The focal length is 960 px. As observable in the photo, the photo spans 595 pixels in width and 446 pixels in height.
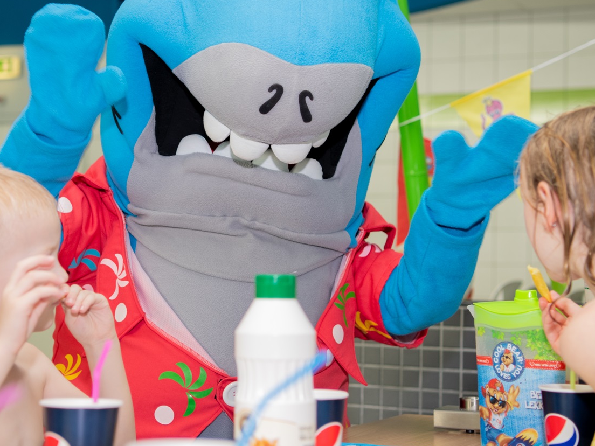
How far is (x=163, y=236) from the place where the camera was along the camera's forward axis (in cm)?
147

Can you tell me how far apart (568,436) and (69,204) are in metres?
0.79

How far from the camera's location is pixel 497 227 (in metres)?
4.48

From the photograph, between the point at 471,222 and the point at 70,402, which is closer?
the point at 70,402

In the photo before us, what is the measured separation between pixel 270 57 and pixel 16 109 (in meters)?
3.68

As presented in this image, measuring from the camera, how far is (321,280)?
4.96ft

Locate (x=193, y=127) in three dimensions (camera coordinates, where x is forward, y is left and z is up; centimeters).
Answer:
(147, 16, 15)

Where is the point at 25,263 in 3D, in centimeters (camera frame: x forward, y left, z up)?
(89, 26, -4)

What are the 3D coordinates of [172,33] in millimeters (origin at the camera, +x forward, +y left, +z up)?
(1397, 185, 280)

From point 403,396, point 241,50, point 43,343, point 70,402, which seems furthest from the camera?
point 43,343

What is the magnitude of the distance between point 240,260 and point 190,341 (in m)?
0.14

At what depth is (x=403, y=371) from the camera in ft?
6.24

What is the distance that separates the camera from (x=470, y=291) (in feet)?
7.43

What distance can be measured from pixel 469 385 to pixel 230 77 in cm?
81

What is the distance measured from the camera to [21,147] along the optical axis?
1383 millimetres

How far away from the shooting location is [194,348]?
4.68 ft

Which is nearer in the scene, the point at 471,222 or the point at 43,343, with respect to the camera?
the point at 471,222

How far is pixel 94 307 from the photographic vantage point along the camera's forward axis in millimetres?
1117

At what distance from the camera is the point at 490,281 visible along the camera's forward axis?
453cm

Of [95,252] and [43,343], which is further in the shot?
[43,343]

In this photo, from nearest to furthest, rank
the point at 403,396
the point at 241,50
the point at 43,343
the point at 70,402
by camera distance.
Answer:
the point at 70,402, the point at 241,50, the point at 403,396, the point at 43,343

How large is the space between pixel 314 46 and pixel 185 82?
21cm

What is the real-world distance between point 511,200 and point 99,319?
361cm
